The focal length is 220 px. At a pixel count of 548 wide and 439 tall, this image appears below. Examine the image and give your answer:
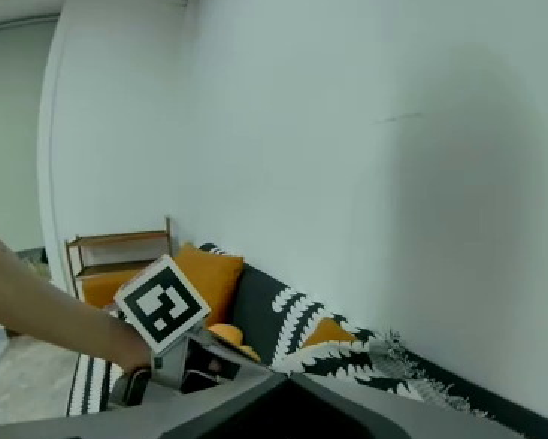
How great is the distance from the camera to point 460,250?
23.1 centimetres

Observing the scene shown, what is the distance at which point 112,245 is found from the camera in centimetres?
132.5

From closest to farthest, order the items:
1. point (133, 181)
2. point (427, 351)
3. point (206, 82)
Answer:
point (427, 351), point (206, 82), point (133, 181)

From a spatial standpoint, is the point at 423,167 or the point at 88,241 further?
the point at 88,241

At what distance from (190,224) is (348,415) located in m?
1.573

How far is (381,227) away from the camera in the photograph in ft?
1.106

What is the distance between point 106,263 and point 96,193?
453mm

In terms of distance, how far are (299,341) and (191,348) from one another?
10.61 inches

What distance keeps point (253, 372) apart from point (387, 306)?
0.248m

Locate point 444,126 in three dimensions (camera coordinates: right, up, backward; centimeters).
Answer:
(21.6, 13.1, -24.6)

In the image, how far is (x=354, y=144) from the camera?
37.7 cm

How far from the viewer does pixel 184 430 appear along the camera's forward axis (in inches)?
1.78

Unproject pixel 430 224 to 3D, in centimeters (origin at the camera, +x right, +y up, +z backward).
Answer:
(21.2, 0.0, -26.8)

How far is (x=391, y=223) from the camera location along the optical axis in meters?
0.321

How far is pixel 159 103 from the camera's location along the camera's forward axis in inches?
55.55

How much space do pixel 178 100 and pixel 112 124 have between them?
45.4 cm

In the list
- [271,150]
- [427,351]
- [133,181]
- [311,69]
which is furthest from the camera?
[133,181]

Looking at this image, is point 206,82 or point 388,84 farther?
point 206,82

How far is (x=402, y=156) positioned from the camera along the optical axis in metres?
0.302

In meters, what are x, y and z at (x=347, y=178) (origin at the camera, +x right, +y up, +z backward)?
(0.129, 0.076, -0.395)

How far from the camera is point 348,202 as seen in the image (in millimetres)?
396

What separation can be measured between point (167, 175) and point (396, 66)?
1491 millimetres

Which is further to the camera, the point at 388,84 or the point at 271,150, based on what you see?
the point at 271,150
